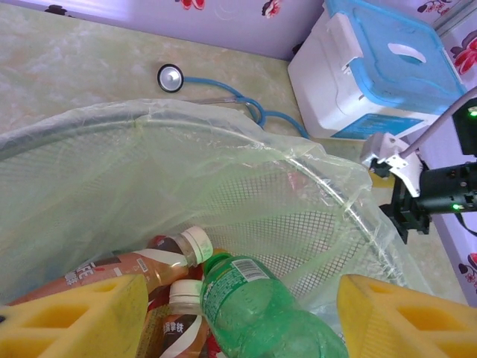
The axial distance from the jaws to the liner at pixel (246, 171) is 0.080 m.
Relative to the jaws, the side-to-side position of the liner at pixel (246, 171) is 0.002 m right.
